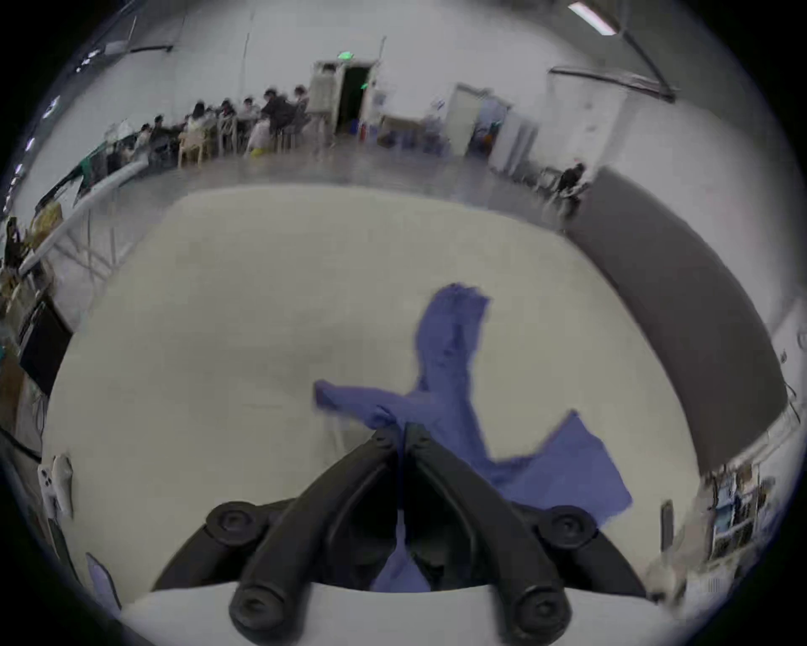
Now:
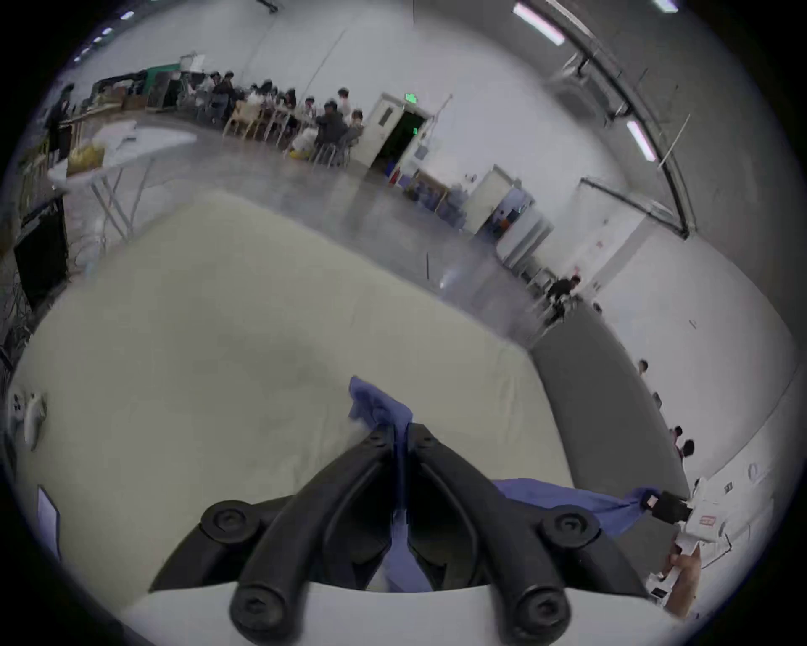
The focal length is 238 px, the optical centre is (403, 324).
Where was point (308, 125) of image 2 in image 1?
[257, 120]
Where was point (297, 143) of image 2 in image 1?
[254, 140]
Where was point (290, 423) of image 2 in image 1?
[337, 357]
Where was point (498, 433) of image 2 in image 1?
[574, 313]
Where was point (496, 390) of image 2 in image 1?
[552, 272]
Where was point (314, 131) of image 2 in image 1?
[265, 122]
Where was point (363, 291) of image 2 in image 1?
[373, 212]
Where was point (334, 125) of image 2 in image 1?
[281, 109]
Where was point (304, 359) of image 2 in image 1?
[332, 285]
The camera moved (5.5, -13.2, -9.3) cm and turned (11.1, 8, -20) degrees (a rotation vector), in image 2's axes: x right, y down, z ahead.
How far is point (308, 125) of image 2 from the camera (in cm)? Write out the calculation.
In image 1: (257, 120)
Lens distortion: too large to triangulate
Depth by eye ≈ 291.9 cm
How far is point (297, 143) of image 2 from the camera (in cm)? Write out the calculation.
In image 1: (254, 140)
Lens distortion: too large to triangulate
Depth by eye ≈ 301.5 cm
